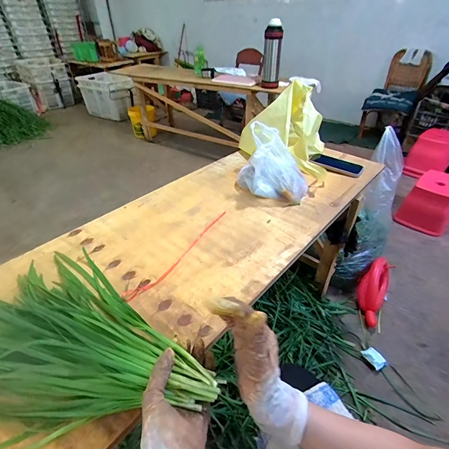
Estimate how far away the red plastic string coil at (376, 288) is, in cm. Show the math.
Opposite edges: (385, 258), (365, 325)
Physical size ≈ 28.9 cm
Size in the image = √((385 - 365)² + (325 - 258)²) = 70 px
Focal length ≈ 290 px
Depth = focal length · physical size / size in the image = 290 · 28.9 / 70 = 119.7 cm
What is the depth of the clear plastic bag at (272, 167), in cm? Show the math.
Opposite edges: (276, 129), (260, 197)
Physical size ≈ 19.2 cm
Size in the image = √((276 - 260)² + (197 - 129)²) = 70 px
Depth = focal length · physical size / size in the image = 290 · 19.2 / 70 = 79.5 cm
